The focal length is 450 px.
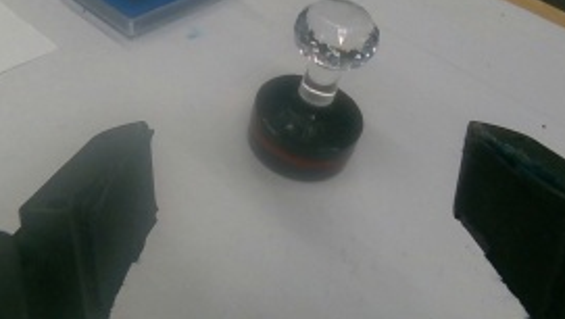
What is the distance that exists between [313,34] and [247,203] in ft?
0.25

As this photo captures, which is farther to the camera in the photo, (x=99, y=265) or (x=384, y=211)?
(x=384, y=211)

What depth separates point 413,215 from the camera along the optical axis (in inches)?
8.51

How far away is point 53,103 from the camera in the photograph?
0.689 ft

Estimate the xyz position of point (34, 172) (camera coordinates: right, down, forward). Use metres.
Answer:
(-0.102, 0.005, 0.184)

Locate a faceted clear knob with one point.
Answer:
(336, 32)

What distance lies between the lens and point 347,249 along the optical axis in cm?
19.5

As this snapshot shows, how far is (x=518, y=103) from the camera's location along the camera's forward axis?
30.1 centimetres

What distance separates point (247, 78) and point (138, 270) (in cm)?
12.7

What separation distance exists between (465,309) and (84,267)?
0.547 feet

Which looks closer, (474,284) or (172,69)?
(474,284)

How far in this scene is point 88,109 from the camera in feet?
0.70

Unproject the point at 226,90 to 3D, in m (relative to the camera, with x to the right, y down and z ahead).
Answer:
(-0.031, -0.037, 0.244)

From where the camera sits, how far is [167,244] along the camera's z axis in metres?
0.18

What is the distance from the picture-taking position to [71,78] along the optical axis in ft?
0.73

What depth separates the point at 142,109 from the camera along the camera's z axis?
0.22 m

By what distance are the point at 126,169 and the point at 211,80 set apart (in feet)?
0.57

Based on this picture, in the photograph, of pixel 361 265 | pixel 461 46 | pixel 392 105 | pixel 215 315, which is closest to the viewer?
pixel 215 315
